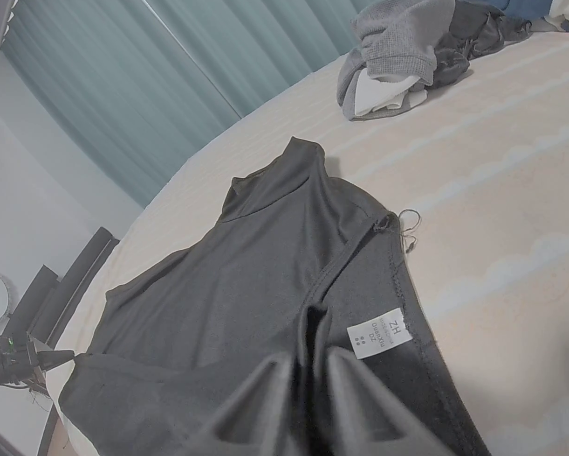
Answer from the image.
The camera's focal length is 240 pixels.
- Give me the depth of pixel <210, 19>. Give it in millimeters. No need to be exact.
- Pixel <210, 19> is at a depth of 1159 millimetres.
- Tell me the distance from the camera to pixel <359, 330>. Give it in millimeters. No need to be exact.
- In this image, the depth of pixel <359, 330> is roughly 127 millimetres.
- I'd like the distance from the camera to pixel <486, 66>. Give it in millimeters. No need to be exact.
- The estimated depth of pixel <486, 66> from the camera is 222 millimetres.
- I'm trying to tell which is farther from the camera, pixel <267, 66> or pixel <387, 177>.
- Measured from the camera, the farther of pixel <267, 66> and pixel <387, 177> is pixel <267, 66>.
- For this image, determine the depth of pixel <245, 325>. Give it in millimeters. No need to be exact.
- The camera is separated from pixel <245, 325> by 187 millimetres.
- Using depth, how far is pixel <436, 243> from pixel <486, 66>? Give it in millimeters. No need to be exact.
- The real-world distance between pixel <436, 243> and pixel <486, 66> is approximately 302 millimetres.
- Say the depth of pixel <436, 243>. Give it in millimeters. No need to be exact.
- The camera is separated from pixel <436, 243> by 134 millimetres.
